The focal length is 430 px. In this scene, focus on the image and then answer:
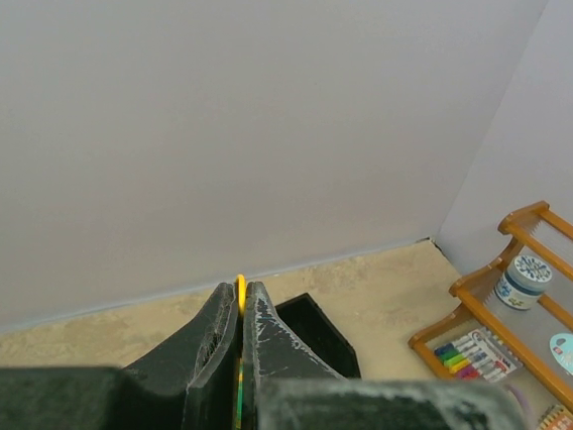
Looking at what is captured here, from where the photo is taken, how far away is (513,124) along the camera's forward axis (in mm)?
868

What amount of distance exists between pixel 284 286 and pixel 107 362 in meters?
0.37

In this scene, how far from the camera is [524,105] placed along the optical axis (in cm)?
84.4

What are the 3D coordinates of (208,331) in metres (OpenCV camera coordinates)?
(-0.017, 0.026, 0.095)

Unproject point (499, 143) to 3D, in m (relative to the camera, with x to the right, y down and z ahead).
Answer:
(0.437, -0.146, 0.908)

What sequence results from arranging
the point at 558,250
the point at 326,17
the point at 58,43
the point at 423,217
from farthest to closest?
1. the point at 423,217
2. the point at 558,250
3. the point at 326,17
4. the point at 58,43

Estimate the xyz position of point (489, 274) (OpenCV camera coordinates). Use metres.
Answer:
(0.353, 0.103, 0.768)

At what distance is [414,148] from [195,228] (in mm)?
452

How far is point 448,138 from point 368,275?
0.33m

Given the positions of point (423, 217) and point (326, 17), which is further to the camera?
point (423, 217)

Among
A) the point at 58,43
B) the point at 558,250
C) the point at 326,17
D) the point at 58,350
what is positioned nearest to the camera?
the point at 58,43

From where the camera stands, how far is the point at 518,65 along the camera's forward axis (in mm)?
828

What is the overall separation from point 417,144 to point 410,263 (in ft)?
0.97

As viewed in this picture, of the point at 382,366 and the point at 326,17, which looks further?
the point at 382,366

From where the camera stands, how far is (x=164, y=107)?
0.61 metres

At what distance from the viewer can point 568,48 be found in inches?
29.51

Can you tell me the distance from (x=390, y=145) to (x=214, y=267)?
16.50 inches

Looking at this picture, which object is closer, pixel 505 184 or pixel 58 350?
pixel 58 350

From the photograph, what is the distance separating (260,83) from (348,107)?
0.17 metres

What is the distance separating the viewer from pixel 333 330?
75.7 centimetres

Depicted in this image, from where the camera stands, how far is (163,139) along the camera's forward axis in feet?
2.10

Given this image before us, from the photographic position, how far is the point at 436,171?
938 millimetres

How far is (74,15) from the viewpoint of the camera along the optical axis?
19.27 inches
